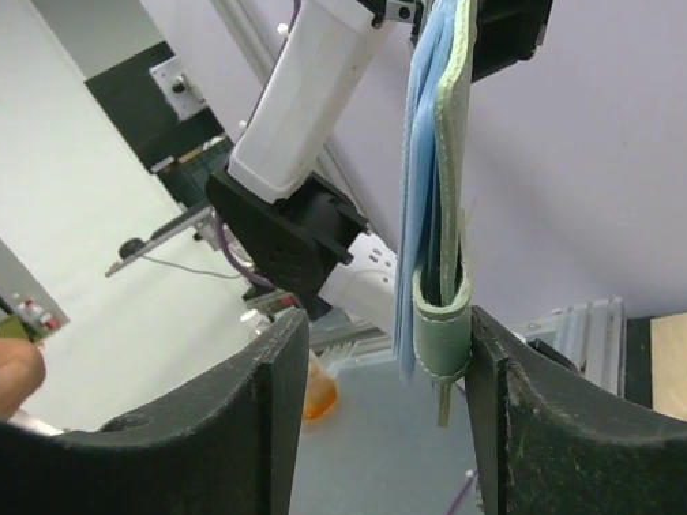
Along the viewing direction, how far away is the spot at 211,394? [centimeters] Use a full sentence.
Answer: Relative to the camera, the spot at 211,394 sits at a depth of 8.7 cm.
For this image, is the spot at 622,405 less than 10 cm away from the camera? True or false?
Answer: True.
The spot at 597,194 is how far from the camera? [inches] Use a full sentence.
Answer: Looking through the camera, the spot at 597,194 is about 25.7 in away.
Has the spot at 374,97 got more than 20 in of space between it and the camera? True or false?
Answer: True.
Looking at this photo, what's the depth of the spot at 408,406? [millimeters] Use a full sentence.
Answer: In camera coordinates, the spot at 408,406 has a depth of 785 mm.
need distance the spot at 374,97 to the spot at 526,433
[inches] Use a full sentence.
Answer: The 3D distance between the spot at 374,97 and the spot at 526,433 comes to 26.6 in.
